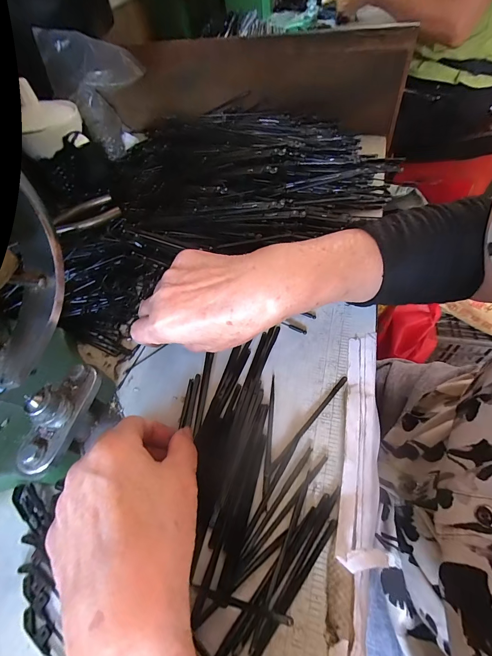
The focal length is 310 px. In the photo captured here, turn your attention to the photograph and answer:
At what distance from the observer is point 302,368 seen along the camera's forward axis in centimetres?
26.3

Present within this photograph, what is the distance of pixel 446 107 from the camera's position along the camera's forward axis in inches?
30.73

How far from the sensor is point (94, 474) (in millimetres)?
156

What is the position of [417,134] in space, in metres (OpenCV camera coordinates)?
(0.465, -0.525, 0.831)

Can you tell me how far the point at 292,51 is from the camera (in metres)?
0.436

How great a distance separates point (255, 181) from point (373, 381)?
0.774ft

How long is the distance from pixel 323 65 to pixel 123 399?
0.523 m

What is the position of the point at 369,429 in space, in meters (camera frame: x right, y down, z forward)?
(0.093, 0.076, 0.230)

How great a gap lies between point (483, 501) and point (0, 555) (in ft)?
1.045

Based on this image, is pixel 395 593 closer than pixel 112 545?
No

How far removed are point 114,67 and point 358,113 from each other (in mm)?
392

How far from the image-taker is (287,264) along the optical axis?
0.210m

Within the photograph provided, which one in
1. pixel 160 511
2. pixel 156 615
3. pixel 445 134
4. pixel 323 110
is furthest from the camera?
pixel 445 134

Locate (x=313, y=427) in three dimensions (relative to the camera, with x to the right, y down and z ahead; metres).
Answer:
(0.051, 0.076, 0.235)

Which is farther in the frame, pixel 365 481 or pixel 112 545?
pixel 365 481

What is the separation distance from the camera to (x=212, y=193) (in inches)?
13.43

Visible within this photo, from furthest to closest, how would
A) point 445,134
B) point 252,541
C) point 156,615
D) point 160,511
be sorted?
point 445,134, point 252,541, point 160,511, point 156,615

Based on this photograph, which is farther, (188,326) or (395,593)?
(395,593)

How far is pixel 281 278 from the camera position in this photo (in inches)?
8.12

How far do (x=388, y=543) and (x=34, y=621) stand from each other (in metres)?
0.273

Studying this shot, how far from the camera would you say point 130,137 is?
50.8 centimetres

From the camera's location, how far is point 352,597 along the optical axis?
0.175 meters

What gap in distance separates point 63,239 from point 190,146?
19.1 cm
